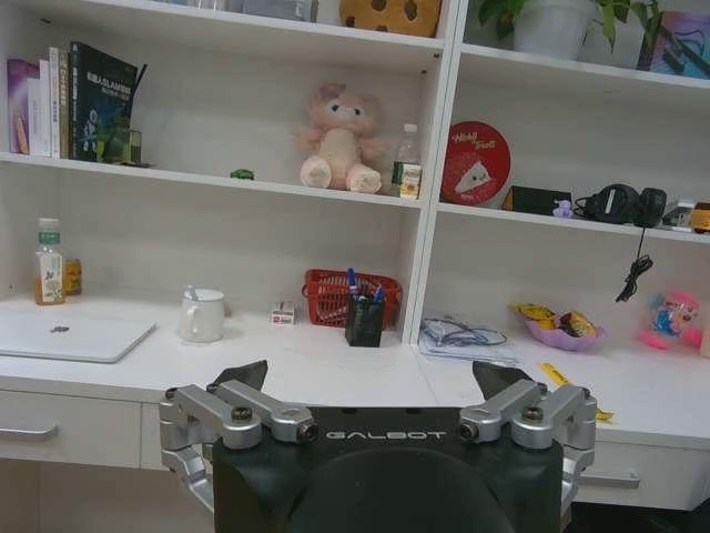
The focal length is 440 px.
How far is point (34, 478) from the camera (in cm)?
126.3
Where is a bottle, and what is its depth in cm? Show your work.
Position in the image: (48, 255)
Edges: (49, 219), (49, 304)
Size in the image = 304 − 219 = 85 px
Physical size ≈ 20.4 cm
Distance = focal length × physical size / size in the image = 440 × 20.4 / 85 = 105.6 cm
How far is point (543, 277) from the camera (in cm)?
130.3
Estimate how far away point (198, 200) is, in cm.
122.1
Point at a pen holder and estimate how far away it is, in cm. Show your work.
Position in the image: (366, 313)
Edges: (347, 319), (381, 323)
Size in the image = √((381 − 347)² + (323 − 319)²) = 34 px
Physical size ≈ 8.0 cm
Distance = focal length × physical size / size in the image = 440 × 8.0 / 34 = 103.5 cm
